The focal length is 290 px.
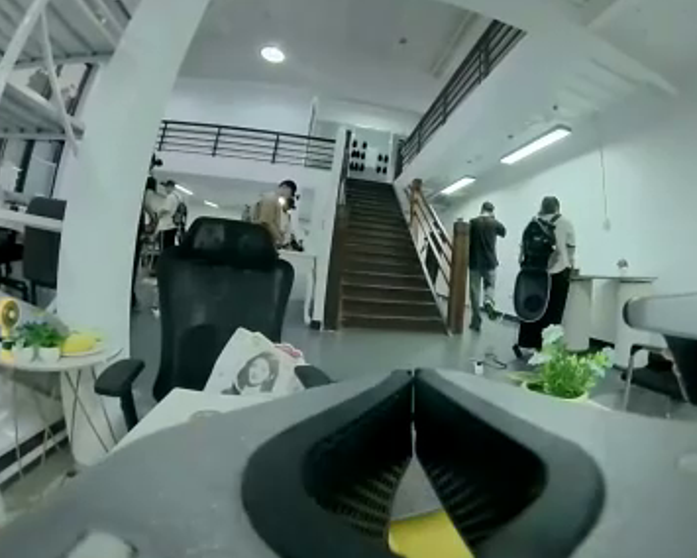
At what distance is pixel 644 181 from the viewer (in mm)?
1739

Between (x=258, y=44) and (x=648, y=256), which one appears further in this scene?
(x=258, y=44)

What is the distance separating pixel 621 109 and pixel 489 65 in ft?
5.146

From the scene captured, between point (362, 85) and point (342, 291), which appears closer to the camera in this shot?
point (342, 291)

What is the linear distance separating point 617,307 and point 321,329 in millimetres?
2764

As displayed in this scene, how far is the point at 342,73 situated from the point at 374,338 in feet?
19.983

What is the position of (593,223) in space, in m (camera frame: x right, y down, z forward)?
(2.540, -0.509, 2.389)

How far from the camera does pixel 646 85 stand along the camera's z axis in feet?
4.918

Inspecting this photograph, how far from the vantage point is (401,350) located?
257.4cm

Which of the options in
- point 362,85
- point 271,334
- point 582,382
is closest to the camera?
point 582,382

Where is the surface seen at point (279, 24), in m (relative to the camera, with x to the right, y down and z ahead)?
(-1.585, -4.766, 4.536)

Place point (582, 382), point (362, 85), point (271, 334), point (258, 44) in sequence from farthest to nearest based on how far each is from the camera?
point (362, 85)
point (258, 44)
point (271, 334)
point (582, 382)

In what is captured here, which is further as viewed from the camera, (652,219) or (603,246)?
(603,246)

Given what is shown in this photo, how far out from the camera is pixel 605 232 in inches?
88.55

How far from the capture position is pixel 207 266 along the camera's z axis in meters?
1.112

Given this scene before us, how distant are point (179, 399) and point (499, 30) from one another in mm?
4016

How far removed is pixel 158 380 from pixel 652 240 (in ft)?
11.207

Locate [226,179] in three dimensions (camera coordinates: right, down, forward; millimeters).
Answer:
(-2843, -2164, 6523)

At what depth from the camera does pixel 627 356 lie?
176.5 cm

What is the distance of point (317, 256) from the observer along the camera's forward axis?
10.243 ft

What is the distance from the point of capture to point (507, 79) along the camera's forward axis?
2138mm

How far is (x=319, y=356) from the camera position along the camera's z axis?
2.333 m

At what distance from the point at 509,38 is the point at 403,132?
515.3 cm
